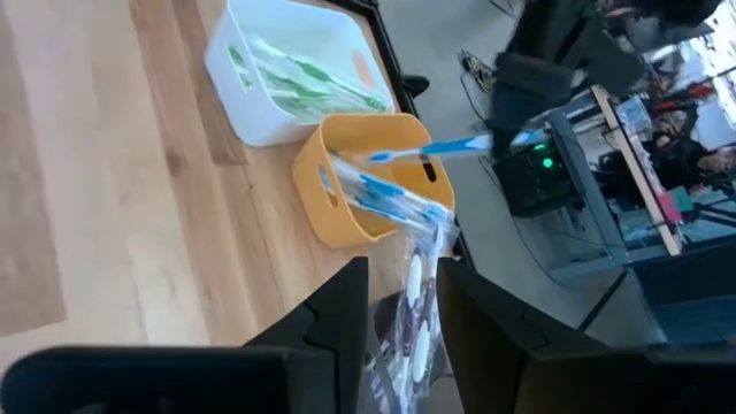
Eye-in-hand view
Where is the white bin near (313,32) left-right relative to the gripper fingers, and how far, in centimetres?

left by 8.2 centimetres

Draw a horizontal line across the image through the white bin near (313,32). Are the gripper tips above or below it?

below

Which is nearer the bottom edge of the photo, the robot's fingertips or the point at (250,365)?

the point at (250,365)

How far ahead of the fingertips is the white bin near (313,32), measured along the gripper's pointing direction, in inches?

16.8 inches

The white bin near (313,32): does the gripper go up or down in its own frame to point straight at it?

up

